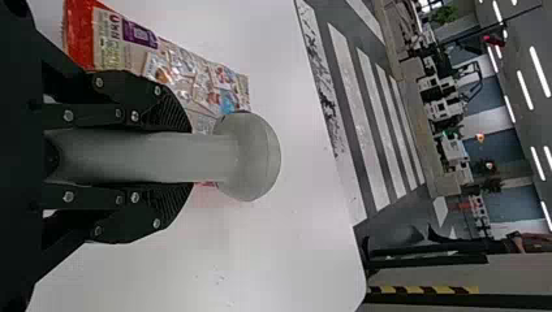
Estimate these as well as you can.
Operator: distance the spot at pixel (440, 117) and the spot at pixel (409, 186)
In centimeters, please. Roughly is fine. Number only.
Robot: 494
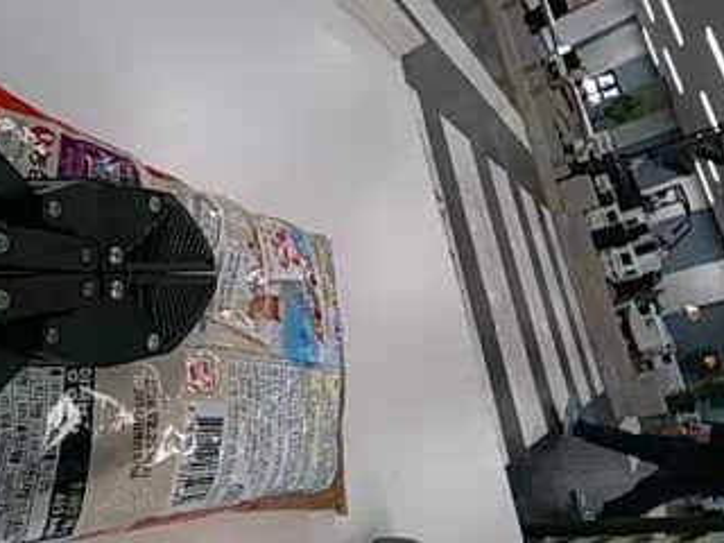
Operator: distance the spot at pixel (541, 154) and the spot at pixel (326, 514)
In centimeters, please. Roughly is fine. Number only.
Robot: 672
